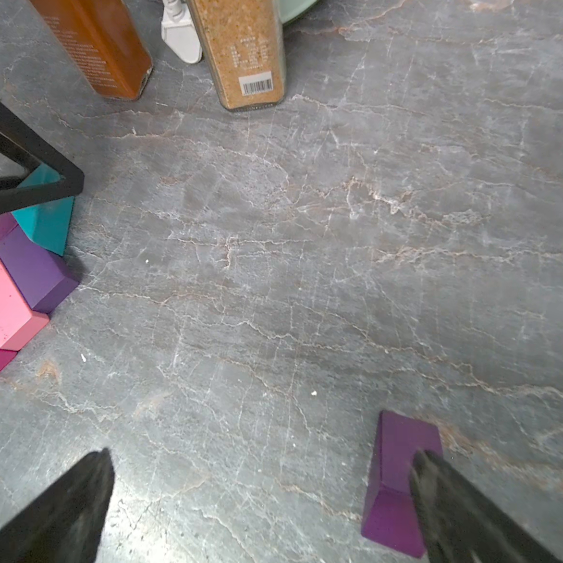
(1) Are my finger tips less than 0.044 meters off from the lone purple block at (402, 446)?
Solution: no
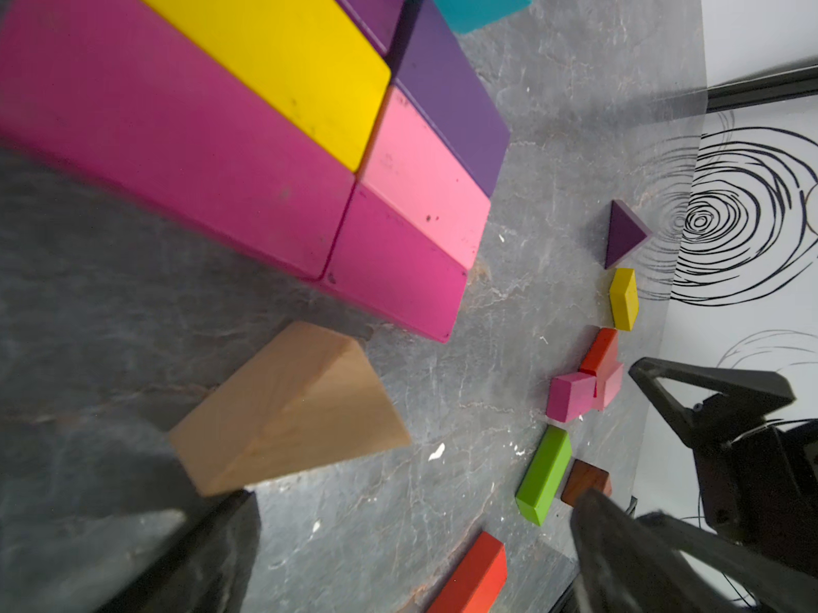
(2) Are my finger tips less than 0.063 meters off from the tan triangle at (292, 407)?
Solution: yes
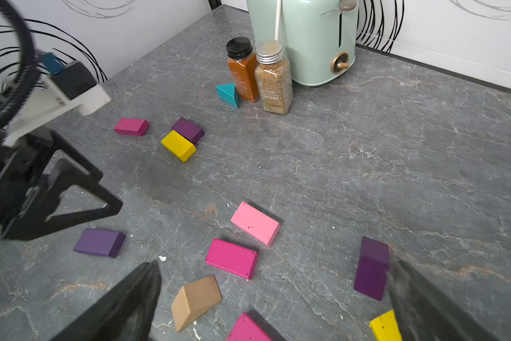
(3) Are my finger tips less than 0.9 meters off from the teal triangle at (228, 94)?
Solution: yes
